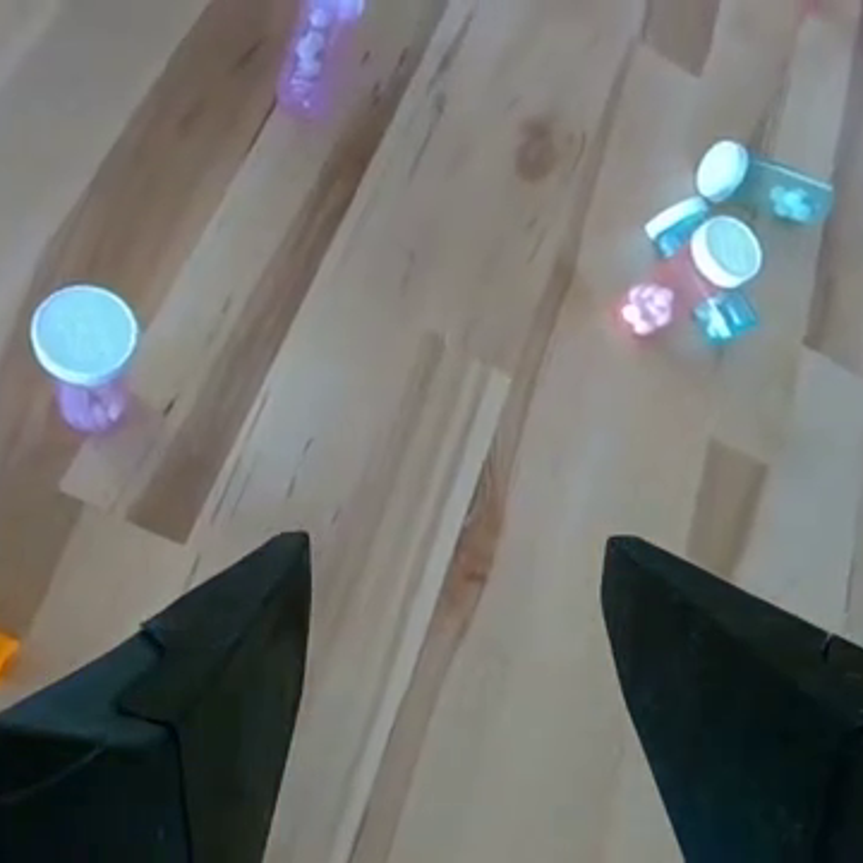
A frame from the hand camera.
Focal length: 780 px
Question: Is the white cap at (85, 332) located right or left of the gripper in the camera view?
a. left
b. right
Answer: a. left

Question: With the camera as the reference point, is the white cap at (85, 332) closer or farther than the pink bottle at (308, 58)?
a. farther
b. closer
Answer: b. closer

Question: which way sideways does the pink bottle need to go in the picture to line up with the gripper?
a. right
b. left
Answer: a. right

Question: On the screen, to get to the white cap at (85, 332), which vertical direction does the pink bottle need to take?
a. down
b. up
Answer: a. down

